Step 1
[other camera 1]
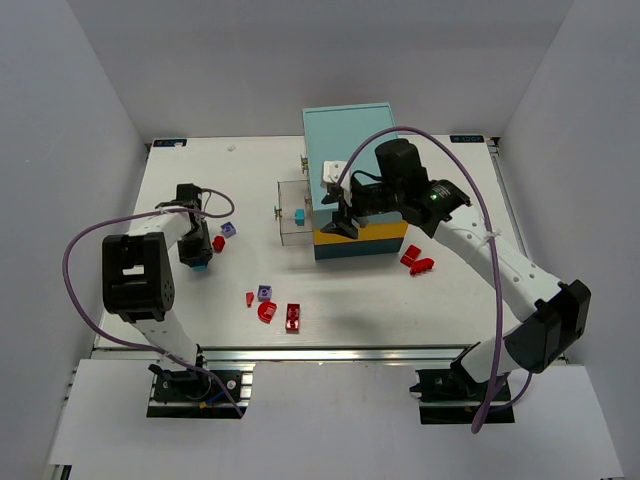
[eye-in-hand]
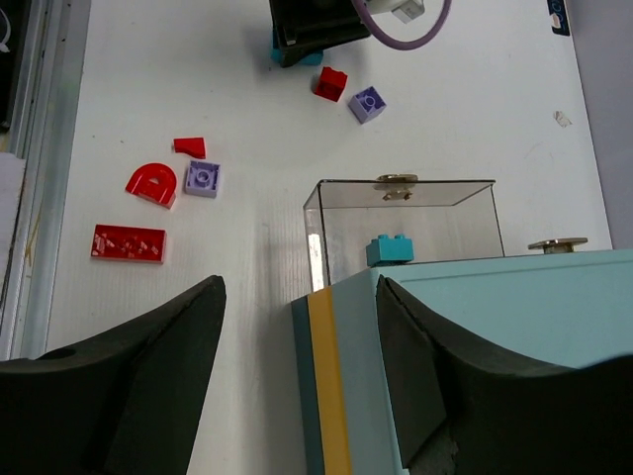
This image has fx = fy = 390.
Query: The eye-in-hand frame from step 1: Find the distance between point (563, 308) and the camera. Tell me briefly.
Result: Estimated at 22.6 centimetres.
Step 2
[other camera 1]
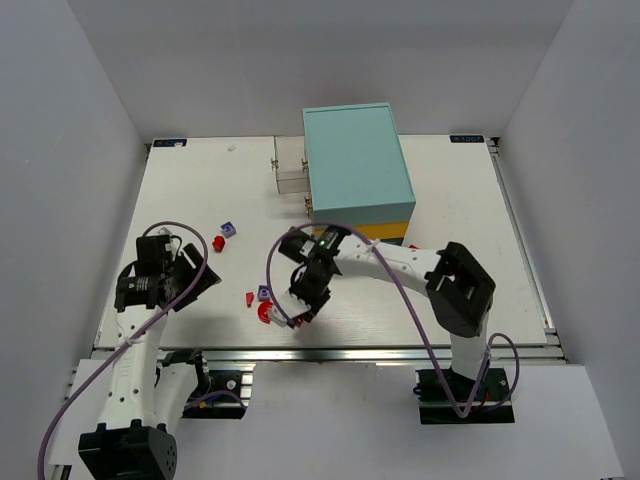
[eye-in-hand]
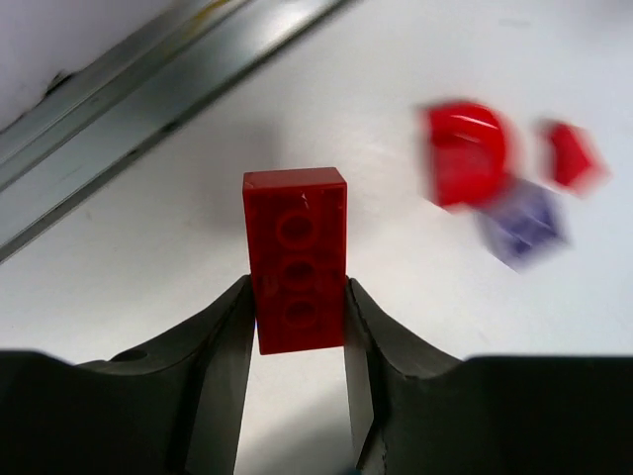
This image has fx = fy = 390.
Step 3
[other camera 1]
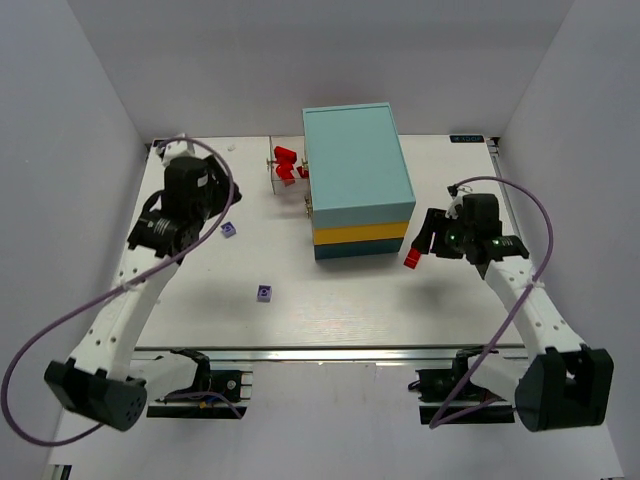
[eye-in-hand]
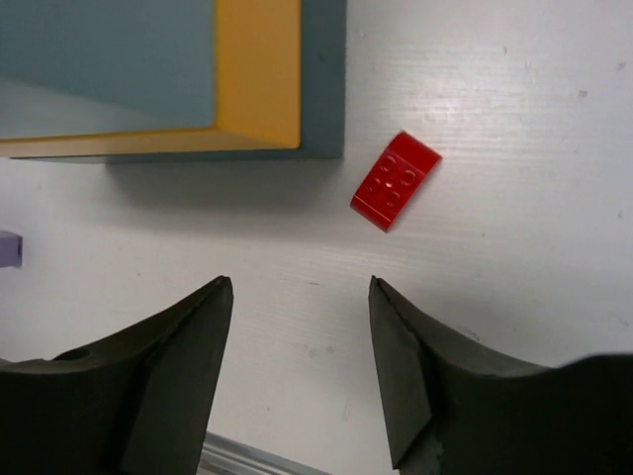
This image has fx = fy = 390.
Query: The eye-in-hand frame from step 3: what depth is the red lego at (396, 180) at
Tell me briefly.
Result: Around 25.0 centimetres.
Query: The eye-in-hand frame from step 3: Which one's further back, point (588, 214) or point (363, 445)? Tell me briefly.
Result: Point (363, 445) sits farther back.
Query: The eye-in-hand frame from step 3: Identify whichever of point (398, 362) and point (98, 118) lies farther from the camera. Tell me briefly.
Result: The more distant is point (98, 118).
